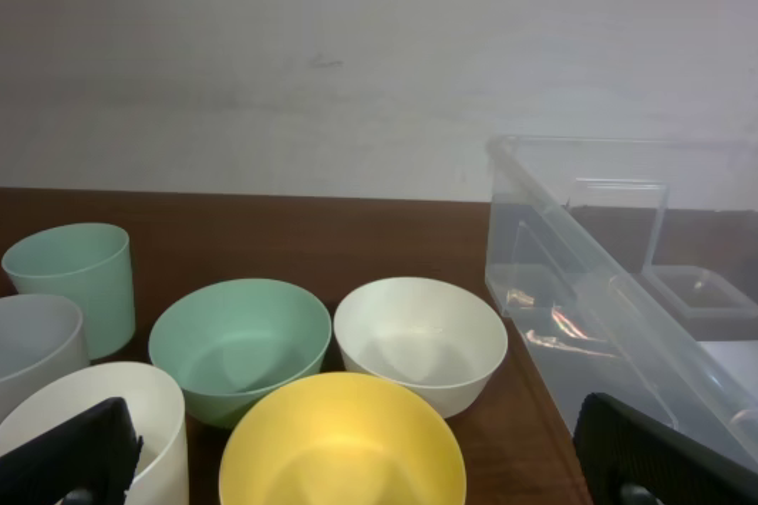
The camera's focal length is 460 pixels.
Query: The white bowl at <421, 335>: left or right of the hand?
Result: right
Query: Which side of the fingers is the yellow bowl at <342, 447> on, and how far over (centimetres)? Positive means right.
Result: -1.1
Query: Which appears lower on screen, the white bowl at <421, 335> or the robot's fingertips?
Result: the robot's fingertips
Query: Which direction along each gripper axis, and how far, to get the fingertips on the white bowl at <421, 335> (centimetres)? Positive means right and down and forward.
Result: (+5.0, +15.1, +24.2)
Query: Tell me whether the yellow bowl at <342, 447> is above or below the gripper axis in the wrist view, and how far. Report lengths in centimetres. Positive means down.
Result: +15.7
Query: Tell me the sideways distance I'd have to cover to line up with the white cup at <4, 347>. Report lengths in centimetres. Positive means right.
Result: -21.4
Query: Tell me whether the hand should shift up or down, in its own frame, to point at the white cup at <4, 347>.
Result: down
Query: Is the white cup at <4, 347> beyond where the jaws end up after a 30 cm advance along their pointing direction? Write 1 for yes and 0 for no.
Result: 0
